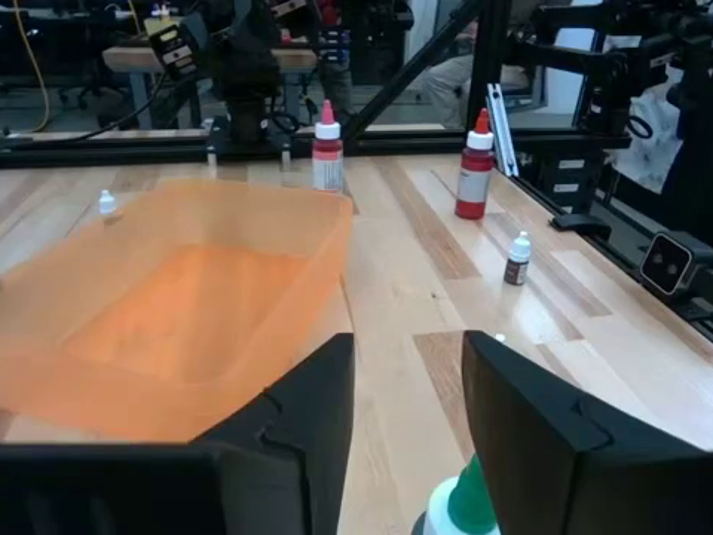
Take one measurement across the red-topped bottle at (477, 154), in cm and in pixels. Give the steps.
True span ≈ 12.3 cm
Opposite edges: (468, 217), (485, 108)
Apparent span = √((485 - 468)² + (217 - 108)²) = 110 px
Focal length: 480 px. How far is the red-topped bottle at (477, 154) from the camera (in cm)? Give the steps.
Depth = focal length · true span / apparent span = 480 · 12.3 / 110 = 53.7 cm
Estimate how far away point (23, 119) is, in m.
3.43
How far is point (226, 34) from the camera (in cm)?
51.7
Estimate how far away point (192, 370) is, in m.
0.34
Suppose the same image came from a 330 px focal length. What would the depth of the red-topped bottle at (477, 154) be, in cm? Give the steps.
Depth = focal length · true span / apparent span = 330 · 12.3 / 110 = 36.9 cm
